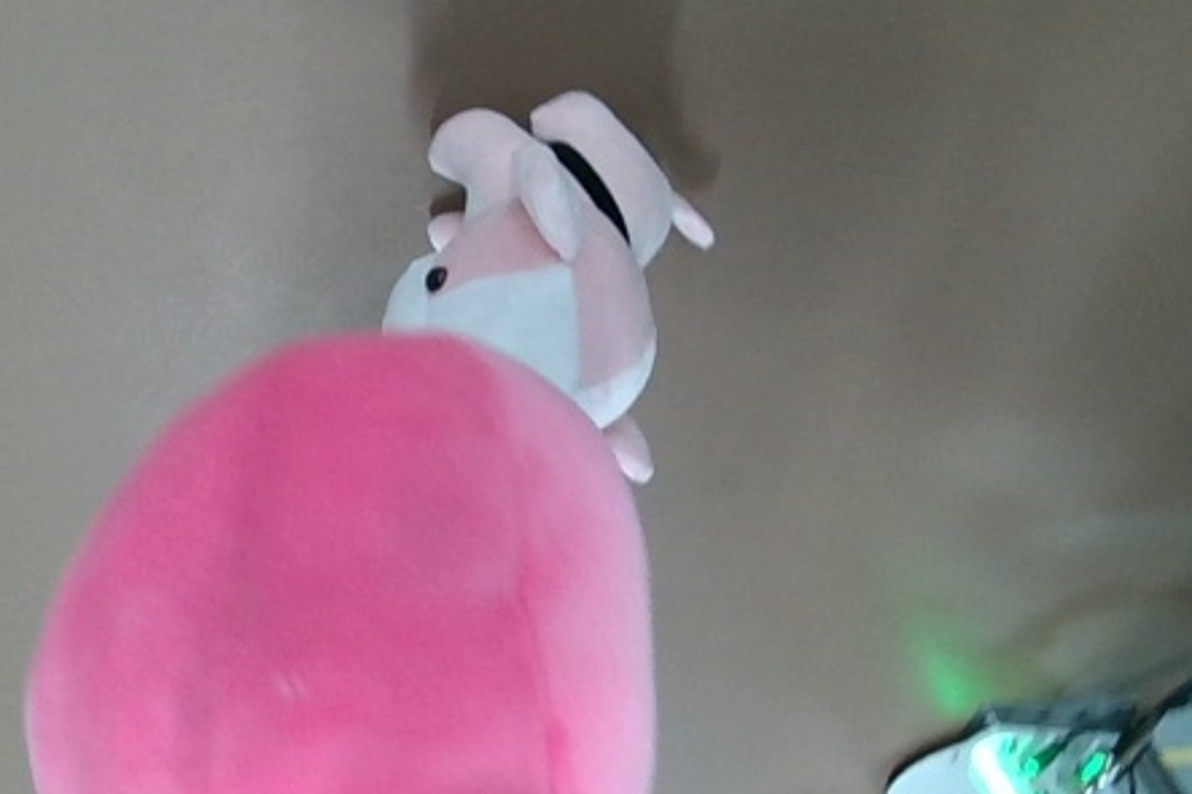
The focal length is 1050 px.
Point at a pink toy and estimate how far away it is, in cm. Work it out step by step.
Pixel: (343, 671)
Opposite edges: (30, 737), (652, 737)
Size in the image = 652 − 30 = 622 px
Physical size ≈ 12.1 cm
Distance = focal length × physical size / size in the image = 1050 × 12.1 / 622 = 20.4 cm
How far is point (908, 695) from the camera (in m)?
0.90
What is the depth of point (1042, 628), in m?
0.85
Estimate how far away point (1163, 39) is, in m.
0.52
